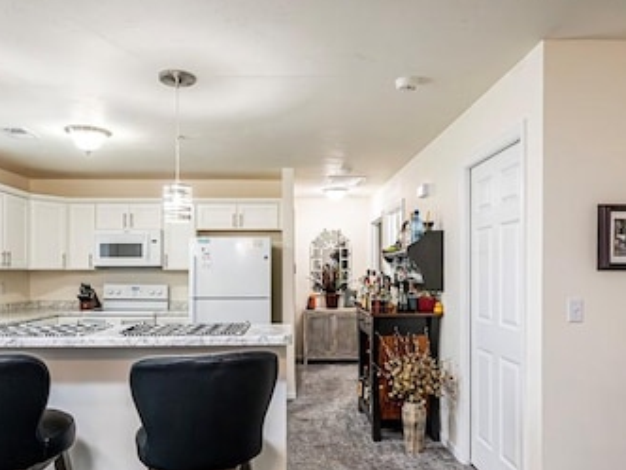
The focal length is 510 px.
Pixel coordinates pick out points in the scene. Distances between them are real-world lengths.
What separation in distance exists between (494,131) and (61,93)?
2.55 metres

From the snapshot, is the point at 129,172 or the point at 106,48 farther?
the point at 129,172

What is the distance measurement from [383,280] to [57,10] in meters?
3.59

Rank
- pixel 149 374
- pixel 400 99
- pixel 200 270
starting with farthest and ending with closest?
pixel 200 270 > pixel 400 99 > pixel 149 374

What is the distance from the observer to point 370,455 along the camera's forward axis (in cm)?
357

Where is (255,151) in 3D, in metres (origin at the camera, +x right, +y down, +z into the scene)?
(-0.52, -0.72, 4.52)

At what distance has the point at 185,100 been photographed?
3.20 meters

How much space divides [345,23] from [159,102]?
1460 mm

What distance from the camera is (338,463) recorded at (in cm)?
340

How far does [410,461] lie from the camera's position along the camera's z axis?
3488 mm

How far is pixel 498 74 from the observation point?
2885 mm

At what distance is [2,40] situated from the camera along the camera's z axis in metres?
2.35

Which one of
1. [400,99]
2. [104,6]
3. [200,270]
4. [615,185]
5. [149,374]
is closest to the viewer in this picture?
[149,374]

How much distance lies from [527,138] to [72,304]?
16.0ft

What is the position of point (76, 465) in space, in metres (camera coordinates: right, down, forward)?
(-1.10, 1.07, 2.25)

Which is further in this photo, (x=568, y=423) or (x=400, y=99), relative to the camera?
(x=400, y=99)

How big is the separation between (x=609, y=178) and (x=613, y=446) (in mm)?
1255

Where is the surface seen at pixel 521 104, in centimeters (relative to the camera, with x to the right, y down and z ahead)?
(106, -66, 271)

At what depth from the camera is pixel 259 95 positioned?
3.13m

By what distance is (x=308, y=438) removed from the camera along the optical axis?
3880mm

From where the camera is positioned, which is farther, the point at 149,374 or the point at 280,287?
the point at 280,287

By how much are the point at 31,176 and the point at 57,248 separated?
3.05ft

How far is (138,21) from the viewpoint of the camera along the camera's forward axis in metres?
2.21
